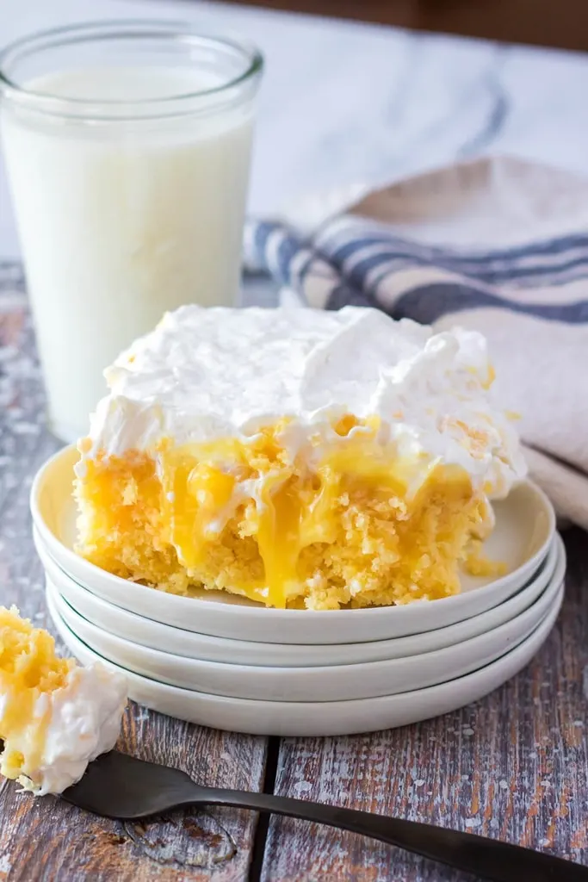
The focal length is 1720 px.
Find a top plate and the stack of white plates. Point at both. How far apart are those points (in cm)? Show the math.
Top plate: at (295, 627), depth ≈ 48.0 cm
Stack of white plates: at (304, 647), depth ≈ 48.3 cm
Difference in the image plane ≈ 0.6 cm
Depth difference = 48.3 - 48.0 = 0.3 cm
Total distance = √(difference in the image plane² + depth difference²) = √(0.6² + 0.3²) = 0.7 cm
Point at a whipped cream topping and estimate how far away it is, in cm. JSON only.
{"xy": [307, 387], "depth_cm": 51.0}
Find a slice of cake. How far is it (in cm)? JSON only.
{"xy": [294, 457], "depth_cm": 49.1}
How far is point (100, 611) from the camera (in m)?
0.498
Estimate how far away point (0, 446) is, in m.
0.670
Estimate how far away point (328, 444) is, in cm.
48.9
